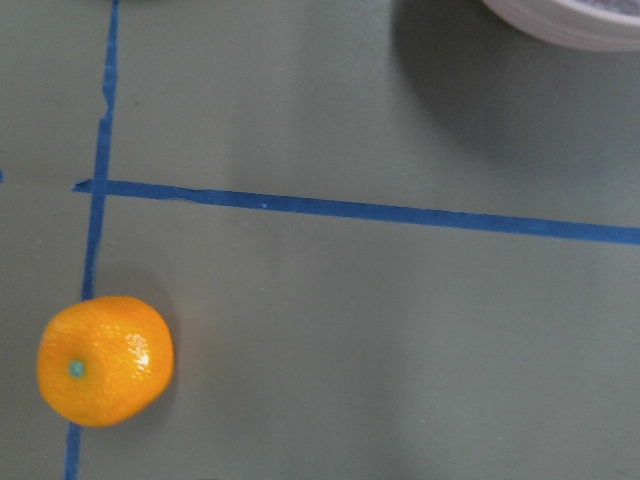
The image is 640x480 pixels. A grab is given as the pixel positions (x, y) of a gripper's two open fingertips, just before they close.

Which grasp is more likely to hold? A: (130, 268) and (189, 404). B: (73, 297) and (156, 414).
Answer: B

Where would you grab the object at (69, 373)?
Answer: [[88, 287], [142, 424]]

